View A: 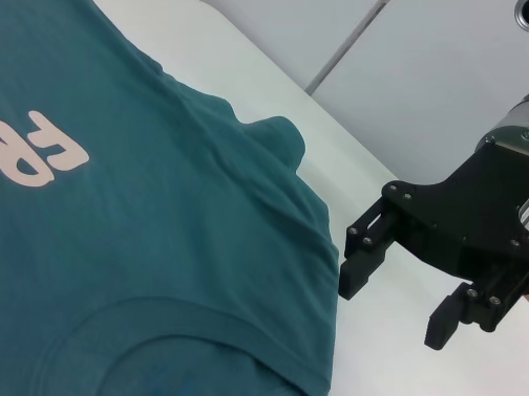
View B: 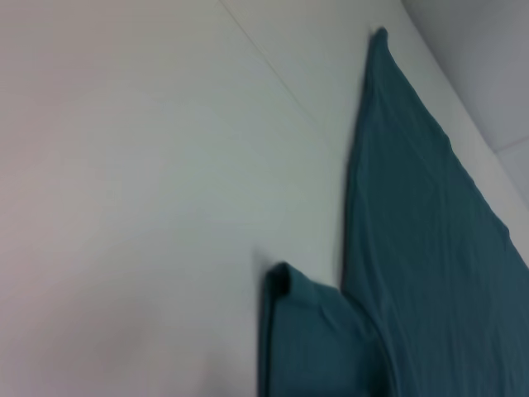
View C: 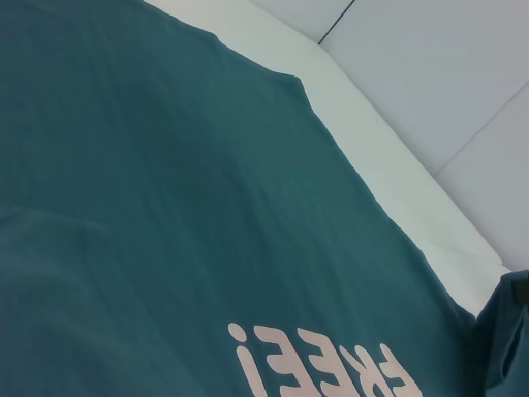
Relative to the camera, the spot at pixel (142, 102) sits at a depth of 51 centimeters.
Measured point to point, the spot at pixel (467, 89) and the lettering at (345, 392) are 73 centimeters apart.
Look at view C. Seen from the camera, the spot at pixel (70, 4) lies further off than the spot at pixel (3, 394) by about 32 centimeters.
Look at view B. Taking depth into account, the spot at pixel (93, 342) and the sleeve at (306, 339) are 12 centimeters apart.
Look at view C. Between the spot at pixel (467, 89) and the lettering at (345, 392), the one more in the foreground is the lettering at (345, 392).
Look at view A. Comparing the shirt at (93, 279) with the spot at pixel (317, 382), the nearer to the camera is the shirt at (93, 279).
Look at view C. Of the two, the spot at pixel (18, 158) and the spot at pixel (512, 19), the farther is the spot at pixel (512, 19).
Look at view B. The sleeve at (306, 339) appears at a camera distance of 26 centimeters.
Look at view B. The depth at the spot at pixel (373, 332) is 30 centimeters.
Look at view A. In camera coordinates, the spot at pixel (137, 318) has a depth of 32 centimeters.
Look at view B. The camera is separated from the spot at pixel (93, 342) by 17 centimeters.
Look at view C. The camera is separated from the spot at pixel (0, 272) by 27 centimeters.
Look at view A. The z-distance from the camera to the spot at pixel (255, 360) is 36 centimeters.
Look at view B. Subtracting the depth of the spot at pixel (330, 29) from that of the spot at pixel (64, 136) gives -31 centimeters.
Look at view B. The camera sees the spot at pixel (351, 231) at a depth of 34 centimeters.
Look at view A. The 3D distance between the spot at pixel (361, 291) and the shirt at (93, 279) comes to 25 centimeters.
